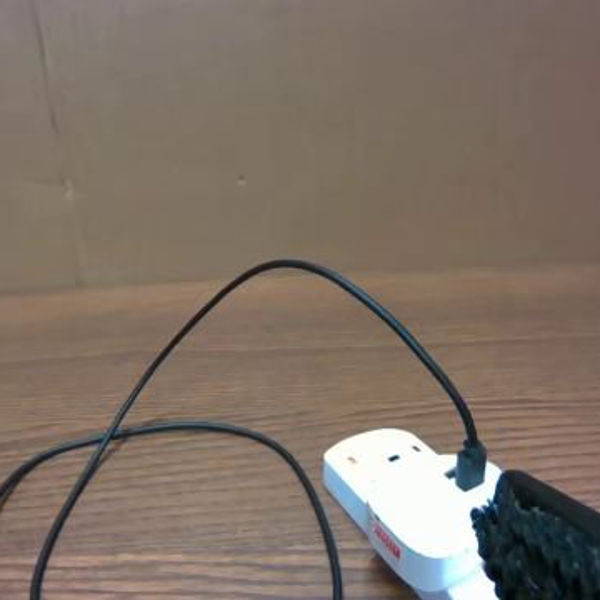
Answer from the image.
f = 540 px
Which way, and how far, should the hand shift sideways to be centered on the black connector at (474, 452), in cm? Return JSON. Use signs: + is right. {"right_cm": 11.1}
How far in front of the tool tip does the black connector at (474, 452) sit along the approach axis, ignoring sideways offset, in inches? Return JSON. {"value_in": 4.9}
